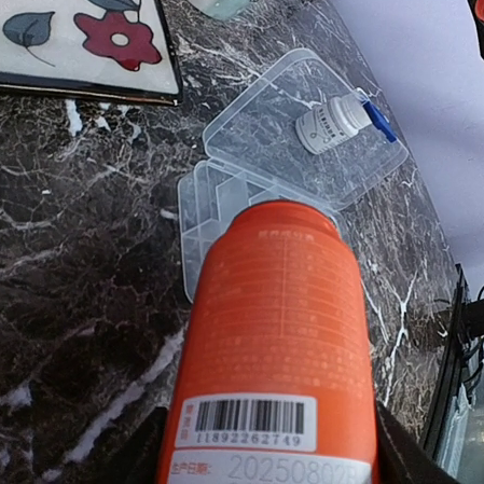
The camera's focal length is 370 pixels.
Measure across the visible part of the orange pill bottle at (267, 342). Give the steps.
Actual size ~ 4.5 cm
Endpoints: (185, 342), (368, 342)
Size in the image = 368 - 185 = 183 px
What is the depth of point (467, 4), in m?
0.612
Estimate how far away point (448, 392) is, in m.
0.395
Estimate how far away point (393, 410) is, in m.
0.259
